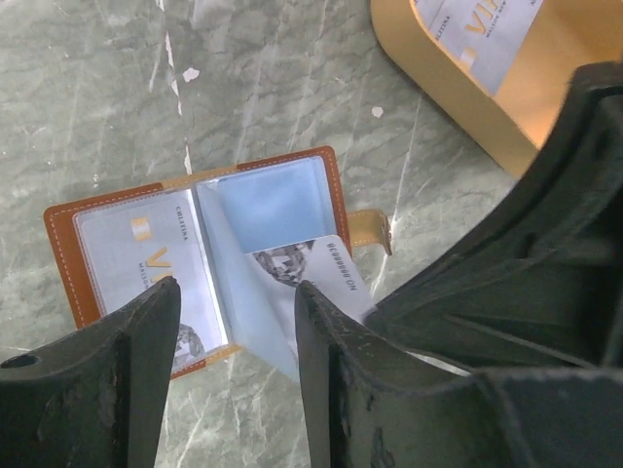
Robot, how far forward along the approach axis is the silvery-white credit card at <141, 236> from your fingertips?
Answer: 2.2in
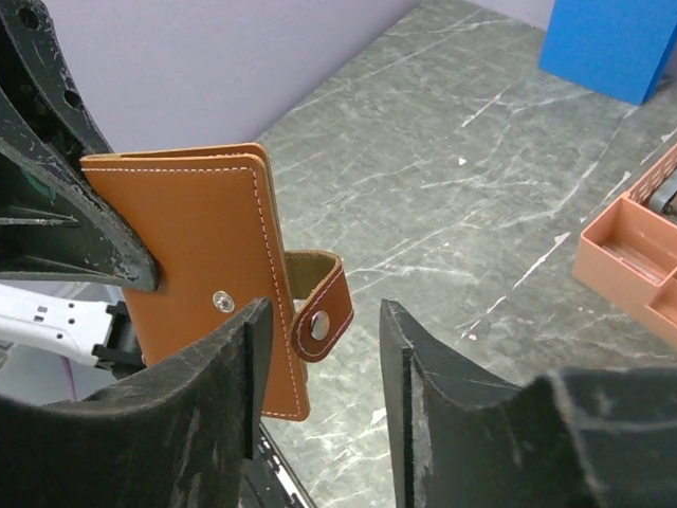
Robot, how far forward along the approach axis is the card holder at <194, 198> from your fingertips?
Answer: 1.1in
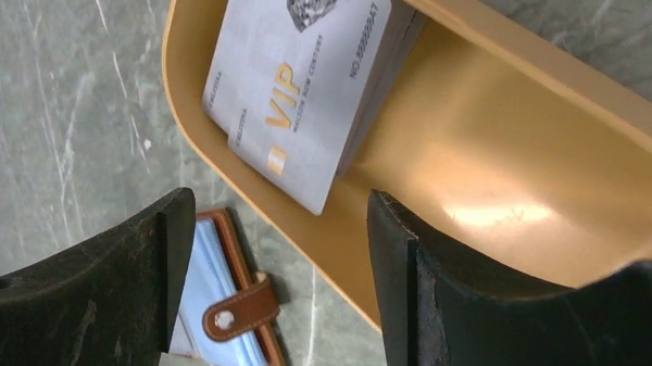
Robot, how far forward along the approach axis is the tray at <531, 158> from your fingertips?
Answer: 0.5in
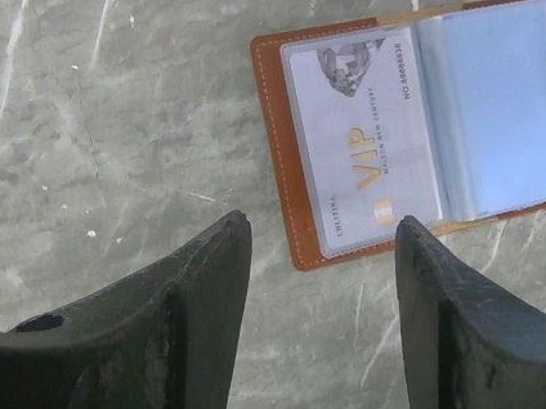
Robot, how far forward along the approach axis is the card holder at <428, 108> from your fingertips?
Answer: 3.7in
